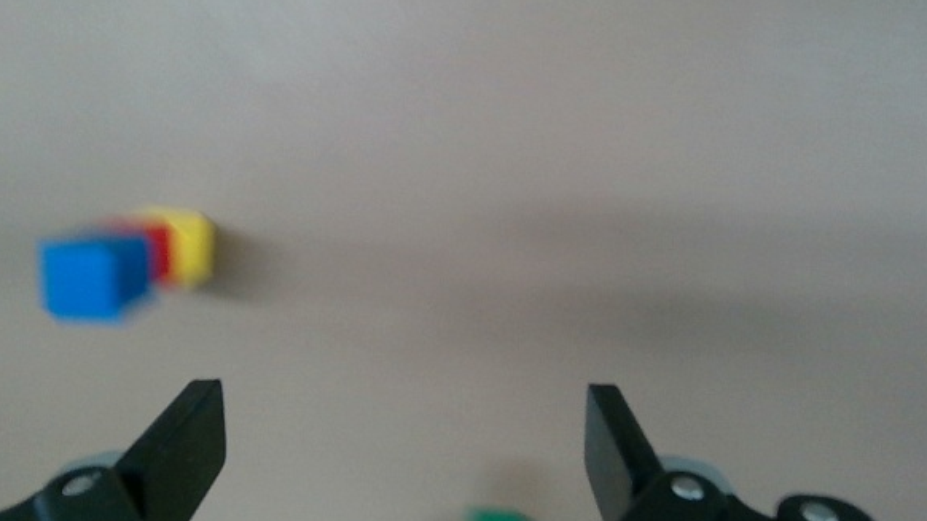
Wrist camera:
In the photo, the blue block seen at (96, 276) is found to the left of the gripper.
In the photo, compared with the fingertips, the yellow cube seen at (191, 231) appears higher.
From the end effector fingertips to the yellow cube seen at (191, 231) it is 17 inches.
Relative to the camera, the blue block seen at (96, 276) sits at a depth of 16 inches.
